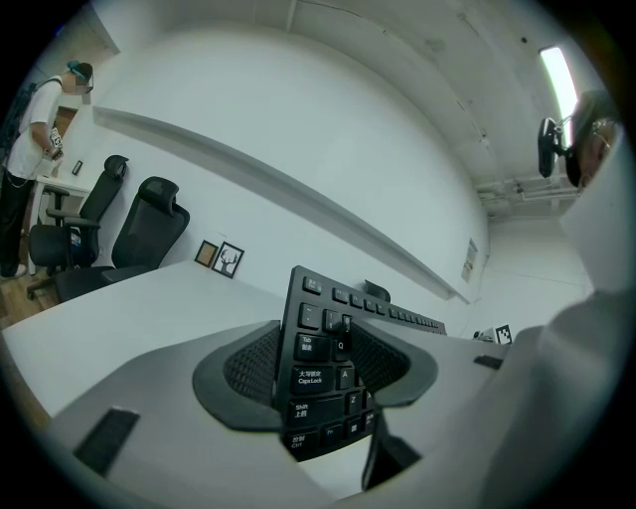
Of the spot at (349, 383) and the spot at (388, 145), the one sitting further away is the spot at (388, 145).
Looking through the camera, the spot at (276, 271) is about 0.974 meters away.
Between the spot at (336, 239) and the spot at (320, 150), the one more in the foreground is the spot at (320, 150).
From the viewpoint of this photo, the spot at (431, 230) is 1.164 meters away.
